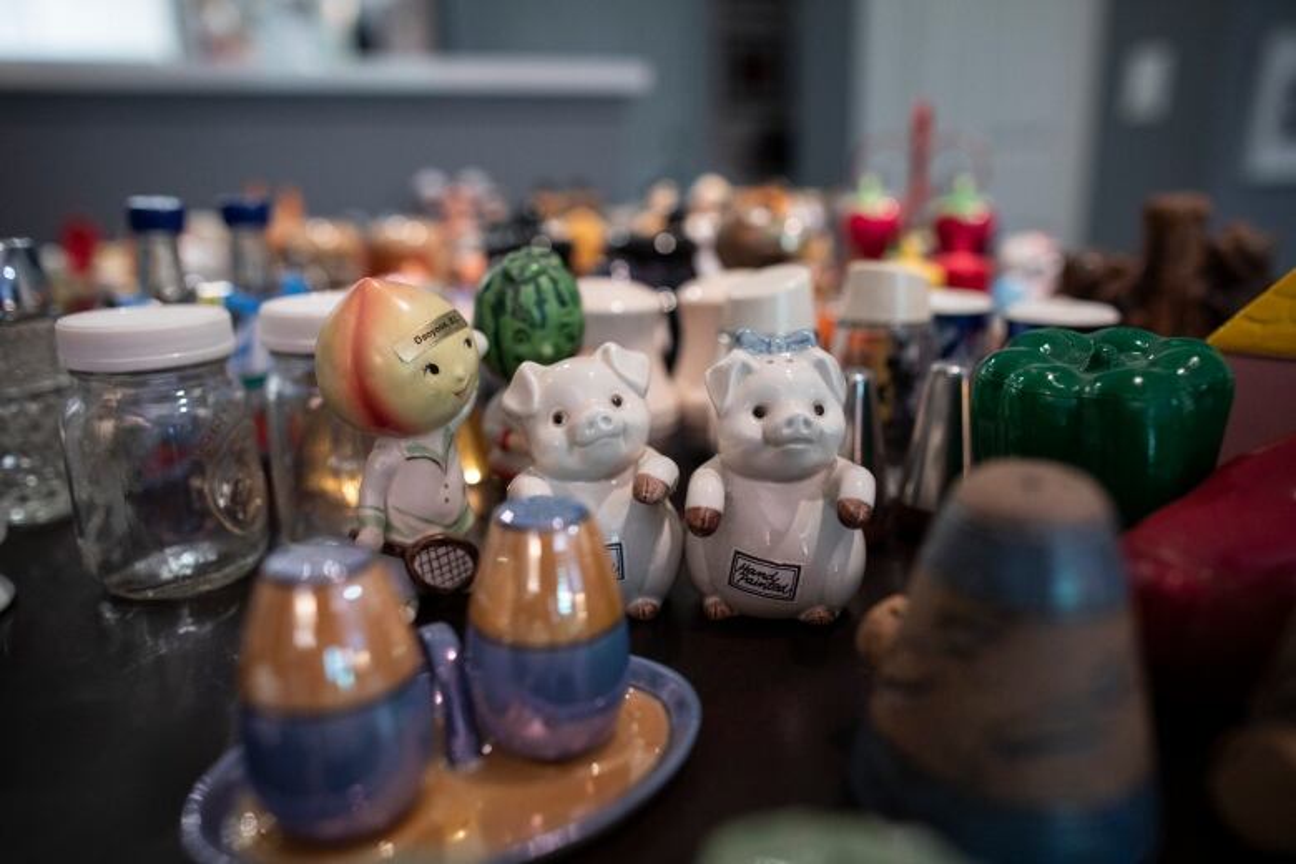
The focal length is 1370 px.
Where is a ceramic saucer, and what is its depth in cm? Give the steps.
Pixel: (474, 796)
Opposite edges: (190, 851), (688, 746)
Size in the image = √((688 - 190)² + (851 - 746)²) = 509 px
Real size ≈ 12.4 cm
Depth = focal length · real size / size in the image = 1370 · 12.4 / 509 = 33.4 cm
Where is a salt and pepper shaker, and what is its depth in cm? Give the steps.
Pixel: (1016, 680)
Opposite edges: (1016, 461), (1016, 859)
Size in the image = 859 - 461 = 398 px
Real size ≈ 8.7 cm
Depth = focal length · real size / size in the image = 1370 · 8.7 / 398 = 29.9 cm
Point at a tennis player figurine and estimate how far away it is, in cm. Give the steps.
Pixel: (409, 422)
Opposite edges: (379, 279), (436, 589)
Size in the image = √((436 - 379)² + (589 - 279)²) = 315 px
Real size ≈ 9.4 cm
Depth = focal length · real size / size in the image = 1370 · 9.4 / 315 = 40.9 cm
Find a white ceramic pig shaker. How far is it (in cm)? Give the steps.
Pixel: (778, 487)
Opposite edges: (775, 617), (778, 338)
Size in the image = √((778 - 775)² + (617 - 338)²) = 279 px
Real size ≈ 8.3 cm
Depth = focal length · real size / size in the image = 1370 · 8.3 / 279 = 40.8 cm
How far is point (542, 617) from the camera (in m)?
0.335
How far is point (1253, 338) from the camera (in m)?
0.421
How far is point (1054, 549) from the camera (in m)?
0.292
